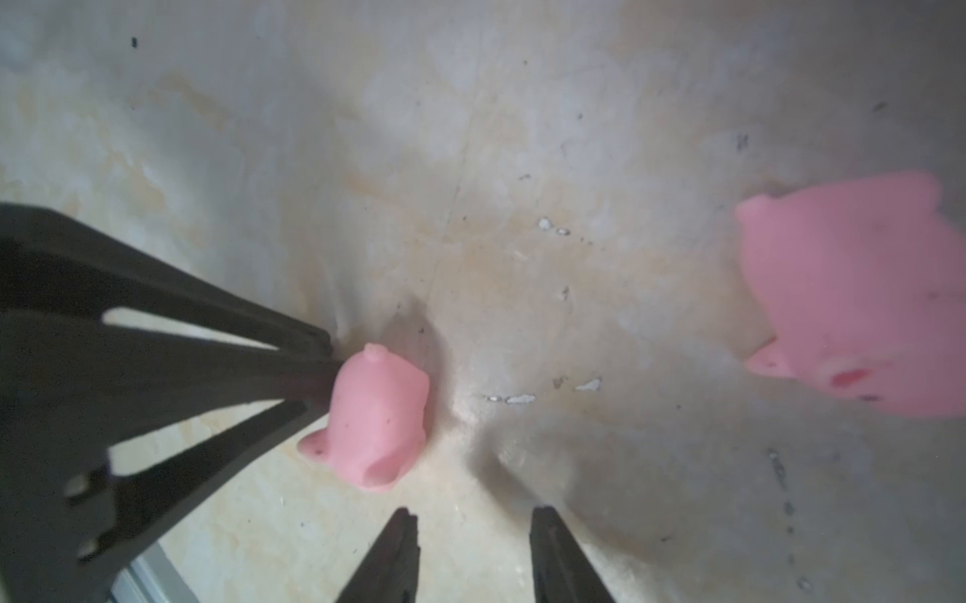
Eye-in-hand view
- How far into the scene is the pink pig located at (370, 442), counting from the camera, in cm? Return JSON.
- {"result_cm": 10.0}
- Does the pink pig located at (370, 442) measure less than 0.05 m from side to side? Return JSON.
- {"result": true}
